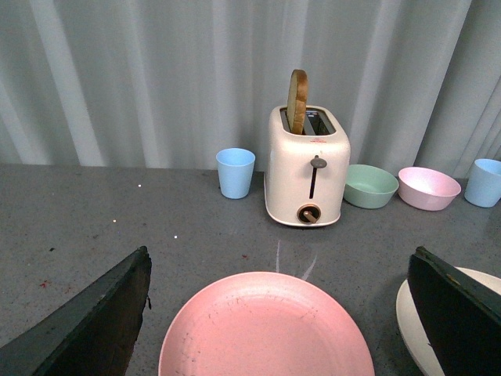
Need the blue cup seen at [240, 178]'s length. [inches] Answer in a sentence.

The true length of the blue cup seen at [240, 178], not its pixel size, is 4.0 inches.

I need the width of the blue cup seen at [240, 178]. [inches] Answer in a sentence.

Width-wise, the blue cup seen at [240, 178] comes in at 2.6 inches.

